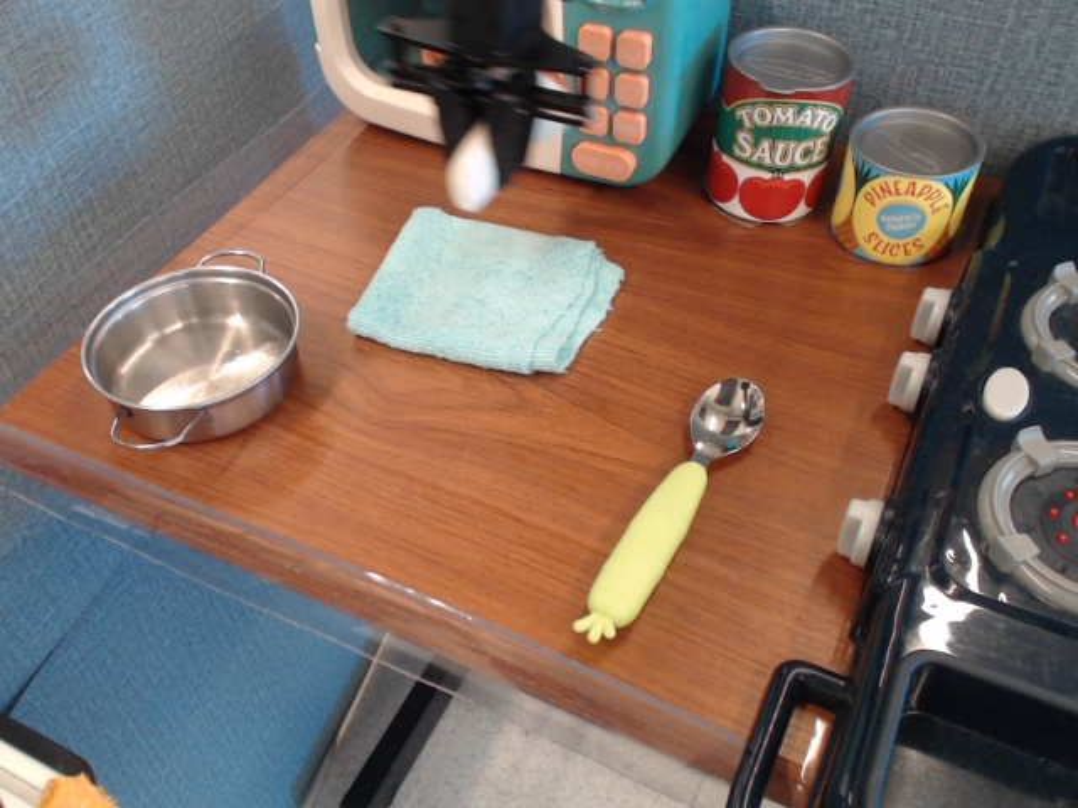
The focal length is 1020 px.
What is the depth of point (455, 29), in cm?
43.9
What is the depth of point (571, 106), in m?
0.45
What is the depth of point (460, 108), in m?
0.47
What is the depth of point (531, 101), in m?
0.46
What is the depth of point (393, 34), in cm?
46.0
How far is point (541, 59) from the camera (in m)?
0.44
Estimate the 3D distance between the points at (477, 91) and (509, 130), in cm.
2.4
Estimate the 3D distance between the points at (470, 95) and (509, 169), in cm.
3.7
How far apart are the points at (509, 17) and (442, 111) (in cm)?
5.6
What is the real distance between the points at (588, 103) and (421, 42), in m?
0.08
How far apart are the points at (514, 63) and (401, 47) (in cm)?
6.2
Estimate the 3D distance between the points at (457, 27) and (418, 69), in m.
0.04
